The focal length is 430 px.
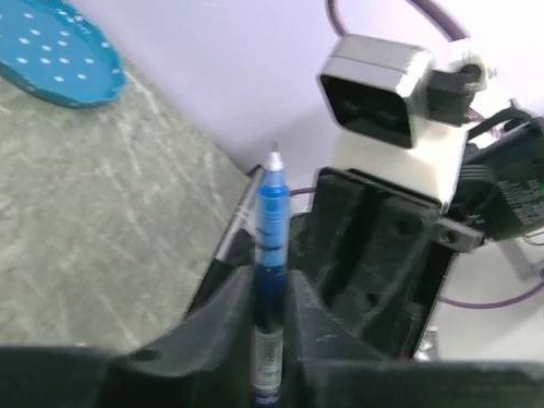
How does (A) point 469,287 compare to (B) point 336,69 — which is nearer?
(B) point 336,69

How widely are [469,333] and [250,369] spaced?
1067mm

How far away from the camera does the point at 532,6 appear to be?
1.955ft

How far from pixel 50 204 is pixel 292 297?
1.295ft

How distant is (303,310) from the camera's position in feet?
0.333

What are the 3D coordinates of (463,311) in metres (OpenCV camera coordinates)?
(0.464, 0.259, 0.996)

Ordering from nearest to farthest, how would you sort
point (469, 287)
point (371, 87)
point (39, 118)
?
point (371, 87) < point (39, 118) < point (469, 287)

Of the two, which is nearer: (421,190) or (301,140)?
(421,190)

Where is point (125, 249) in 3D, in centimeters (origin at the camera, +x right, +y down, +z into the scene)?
(-15.9, 5.0, 47.1)

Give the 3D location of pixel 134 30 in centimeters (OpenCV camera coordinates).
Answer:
(-22.0, -27.9, 70.8)

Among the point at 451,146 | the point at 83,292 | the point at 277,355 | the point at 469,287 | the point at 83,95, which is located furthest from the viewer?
the point at 469,287

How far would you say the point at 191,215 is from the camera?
58.2 cm

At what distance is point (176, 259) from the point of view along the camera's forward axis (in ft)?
1.697

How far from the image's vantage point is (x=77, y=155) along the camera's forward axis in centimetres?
49.8

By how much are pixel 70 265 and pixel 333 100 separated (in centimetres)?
32.8

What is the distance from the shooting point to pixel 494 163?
0.749ft

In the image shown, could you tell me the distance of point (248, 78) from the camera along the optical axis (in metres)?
0.715

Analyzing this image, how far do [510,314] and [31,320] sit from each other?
1009mm

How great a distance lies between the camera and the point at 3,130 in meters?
0.445

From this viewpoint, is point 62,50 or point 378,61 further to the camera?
point 62,50

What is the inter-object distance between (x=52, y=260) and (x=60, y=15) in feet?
1.214

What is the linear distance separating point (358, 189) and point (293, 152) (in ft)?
1.931

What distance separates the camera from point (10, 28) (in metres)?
0.519
